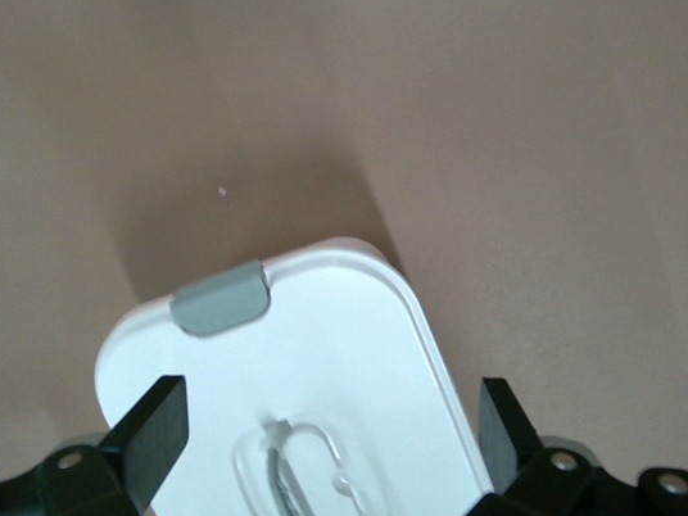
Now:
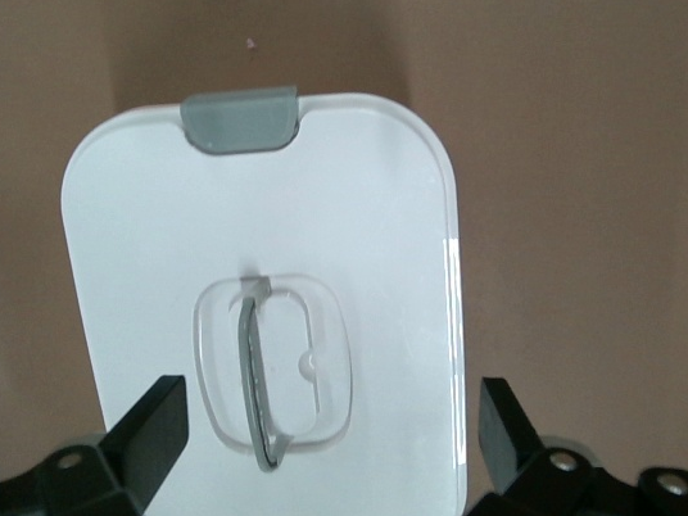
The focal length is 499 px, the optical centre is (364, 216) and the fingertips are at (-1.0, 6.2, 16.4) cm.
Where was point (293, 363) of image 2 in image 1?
[327, 484]
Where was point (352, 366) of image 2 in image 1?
[377, 471]
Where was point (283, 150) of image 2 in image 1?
[264, 318]
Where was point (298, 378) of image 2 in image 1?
[335, 495]
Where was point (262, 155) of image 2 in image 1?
[248, 326]
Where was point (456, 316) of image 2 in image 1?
[453, 404]
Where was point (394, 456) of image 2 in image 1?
out of view
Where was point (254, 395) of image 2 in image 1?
out of view
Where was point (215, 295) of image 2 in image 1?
[245, 446]
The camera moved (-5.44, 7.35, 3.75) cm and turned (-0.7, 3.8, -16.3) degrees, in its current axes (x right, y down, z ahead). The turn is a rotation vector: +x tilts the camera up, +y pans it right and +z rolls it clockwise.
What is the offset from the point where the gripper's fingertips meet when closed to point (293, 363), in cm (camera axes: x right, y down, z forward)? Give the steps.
In image 1: (327, 484)
Lens distortion: small
Without the rotation = (327, 484) rotated by (0.7, -3.8, 16.3) degrees = (221, 454)
Shift in y = 454 − 363 = 91 px
Pixels from centre = 454 − 216 = 238 px
Depth = (focal length × move down − pixels from centre × move ahead) ÷ shift = (499 × 7.35 − 238 × 3.75) ÷ 91 = (3667.65 − 892.5) ÷ 91 = 2775.15 ÷ 91 = 30.5 cm
Right of the camera = (x − centre x) × depth ÷ focal length = (293 − 364) × 30.5 ÷ 499 = -4.3 cm
Down from the camera = (y − centre y) × depth ÷ focal length = (363 − 216) × 30.5 ÷ 499 = 9.0 cm
Offset = (right, down, depth) − fingertips = (-4.3, 9.0, 30.5) − (-1.0, 6.2, 16.4) = (-3.3, 2.8, 14.1) cm
Is that point where the fingertips would close? no
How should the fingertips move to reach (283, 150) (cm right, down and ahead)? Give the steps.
In image 1: (264, 318)
Lens distortion: small
Without the rotation = (264, 318) rotated by (0.7, -3.8, 16.3) degrees = (205, 276)
Shift in y = 276 − 150 = 126 px
Pixels from centre = 276 − 216 = 60 px
Depth = (focal length × move down − pixels from centre × move ahead) ÷ shift = (499 × 7.35 − 60 × 3.75) ÷ 126 = (3667.65 − 225) ÷ 126 = 3442.65 ÷ 126 = 27.3 cm
Right of the camera = (x − centre x) × depth ÷ focal length = (283 − 364) × 27.3 ÷ 499 = -4.4 cm
Down from the camera = (y − centre y) × depth ÷ focal length = (150 − 216) × 27.3 ÷ 499 = -3.6 cm
Offset = (right, down, depth) − fingertips = (-4.4, -3.6, 27.3) − (-1.0, 6.2, 16.4) = (-3.4, -9.8, 10.9) cm
Is that point where the fingertips would close? no
